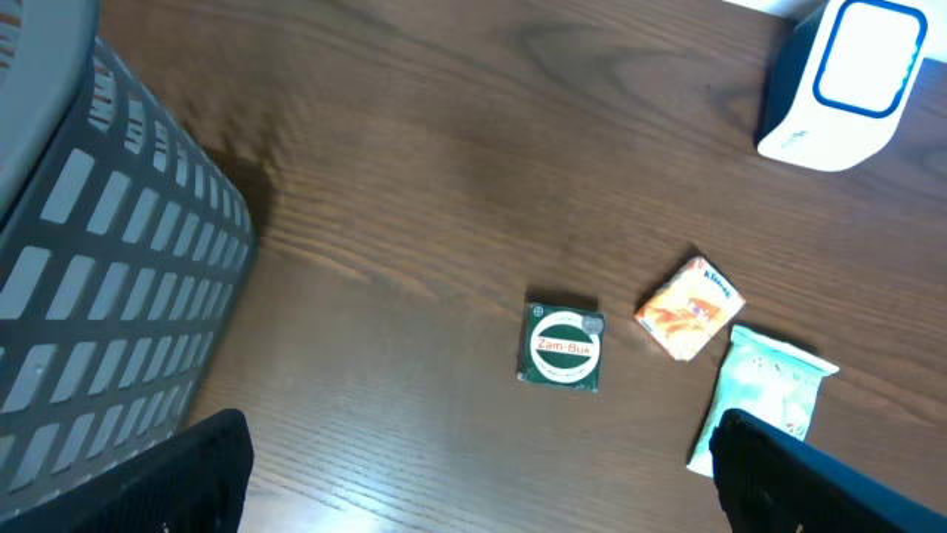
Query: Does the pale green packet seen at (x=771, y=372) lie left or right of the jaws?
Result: right
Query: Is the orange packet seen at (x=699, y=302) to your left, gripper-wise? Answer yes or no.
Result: no
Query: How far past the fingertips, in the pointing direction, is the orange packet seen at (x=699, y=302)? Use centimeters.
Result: about 27.0 centimeters
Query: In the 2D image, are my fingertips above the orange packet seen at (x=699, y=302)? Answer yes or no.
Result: no
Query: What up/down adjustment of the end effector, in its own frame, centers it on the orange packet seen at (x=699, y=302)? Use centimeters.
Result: down 12.7 centimeters
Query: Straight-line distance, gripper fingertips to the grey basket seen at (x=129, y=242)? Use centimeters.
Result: about 19.7 centimeters
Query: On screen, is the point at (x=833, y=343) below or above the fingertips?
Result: above
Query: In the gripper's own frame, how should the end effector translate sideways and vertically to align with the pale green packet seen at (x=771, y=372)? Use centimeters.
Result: right 24.3 centimeters; down 17.7 centimeters
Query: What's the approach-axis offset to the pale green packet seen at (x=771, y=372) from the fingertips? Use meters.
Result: about 0.243 meters
